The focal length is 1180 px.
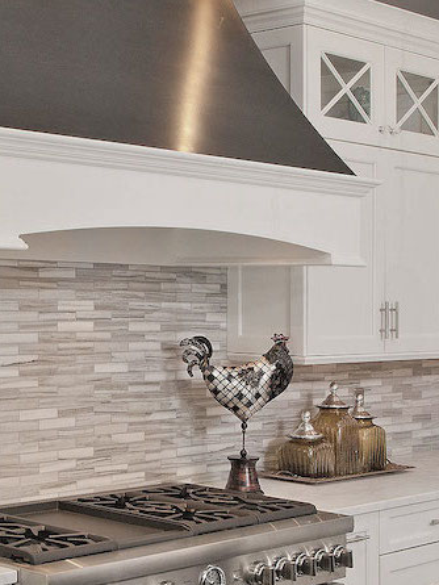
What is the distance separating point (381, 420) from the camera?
508 cm

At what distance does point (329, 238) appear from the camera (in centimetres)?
386

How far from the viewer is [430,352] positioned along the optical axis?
4765 millimetres

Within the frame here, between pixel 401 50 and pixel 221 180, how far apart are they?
149 cm

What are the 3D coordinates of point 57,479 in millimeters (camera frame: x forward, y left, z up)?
(3740, 520, -598)

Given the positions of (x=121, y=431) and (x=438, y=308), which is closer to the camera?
(x=121, y=431)

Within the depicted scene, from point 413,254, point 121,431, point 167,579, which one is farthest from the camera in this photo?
point 413,254

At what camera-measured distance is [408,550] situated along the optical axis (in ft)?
13.5

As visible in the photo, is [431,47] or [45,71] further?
[431,47]

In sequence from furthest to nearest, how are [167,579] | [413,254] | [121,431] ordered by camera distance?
1. [413,254]
2. [121,431]
3. [167,579]

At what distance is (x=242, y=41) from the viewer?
12.4 ft

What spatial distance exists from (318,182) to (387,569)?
1.33 m

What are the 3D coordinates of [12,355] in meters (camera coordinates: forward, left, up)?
(3.61, 0.64, -0.19)

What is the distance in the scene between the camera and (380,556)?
3.97 metres

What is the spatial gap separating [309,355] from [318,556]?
2.94ft

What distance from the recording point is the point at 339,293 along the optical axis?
14.3 feet

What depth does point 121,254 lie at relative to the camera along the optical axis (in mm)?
3860

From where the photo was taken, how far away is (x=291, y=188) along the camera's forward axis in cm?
369

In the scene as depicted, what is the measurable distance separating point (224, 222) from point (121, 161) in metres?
0.45

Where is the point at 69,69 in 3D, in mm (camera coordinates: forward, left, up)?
(3131, 395, 582)

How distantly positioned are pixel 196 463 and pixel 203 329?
49 centimetres

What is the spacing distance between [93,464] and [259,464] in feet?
2.73

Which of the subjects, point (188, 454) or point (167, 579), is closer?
point (167, 579)
